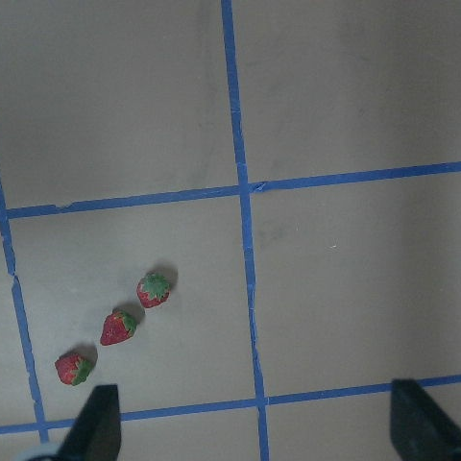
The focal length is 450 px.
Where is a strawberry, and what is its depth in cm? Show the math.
Location: (152, 290)
Edge pixels: (139, 296), (167, 282)
Size in pixels = sqrt((167 - 139)^2 + (296 - 282)^2) = 31 px
Physical size: about 3.1 cm
Depth = focal length * physical size / size in pixels = 450 * 3.1 / 31 = 45.0 cm
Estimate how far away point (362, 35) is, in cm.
42.8
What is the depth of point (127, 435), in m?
0.494
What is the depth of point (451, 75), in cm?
43.8
